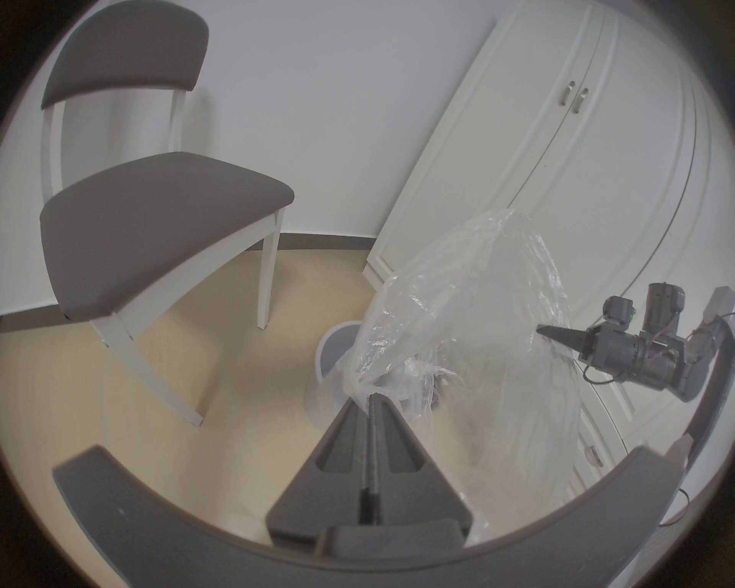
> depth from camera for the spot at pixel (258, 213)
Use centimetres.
24.8cm, roughly.
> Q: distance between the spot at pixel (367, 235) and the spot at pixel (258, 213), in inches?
Around 37.9in.
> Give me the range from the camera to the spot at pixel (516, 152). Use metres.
That's 0.413m.
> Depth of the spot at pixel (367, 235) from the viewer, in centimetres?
It's about 116.6cm away.
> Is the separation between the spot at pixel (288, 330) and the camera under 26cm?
Nope.
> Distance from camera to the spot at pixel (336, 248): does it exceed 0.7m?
Yep.
